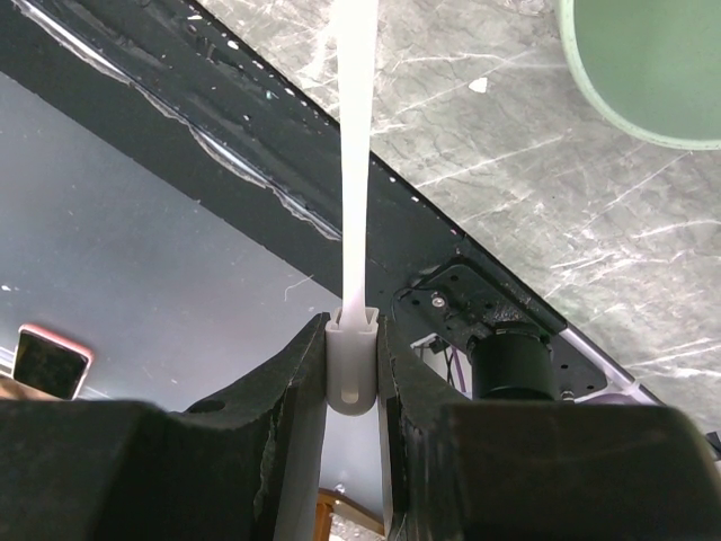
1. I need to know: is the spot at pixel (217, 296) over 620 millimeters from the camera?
No.
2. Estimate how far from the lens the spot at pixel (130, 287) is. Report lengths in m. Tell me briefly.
The spot at pixel (130, 287) sits 0.403 meters from the camera.
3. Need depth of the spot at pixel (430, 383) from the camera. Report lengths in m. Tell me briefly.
The distance between the lens and the spot at pixel (430, 383) is 0.086 meters.
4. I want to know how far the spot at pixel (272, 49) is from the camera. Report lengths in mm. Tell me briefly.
The z-distance from the camera to the spot at pixel (272, 49) is 245 millimeters.
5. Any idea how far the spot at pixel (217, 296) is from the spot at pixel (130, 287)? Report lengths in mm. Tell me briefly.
From the spot at pixel (217, 296) to the spot at pixel (130, 287) it is 86 millimeters.
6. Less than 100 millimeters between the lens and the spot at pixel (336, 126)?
No.
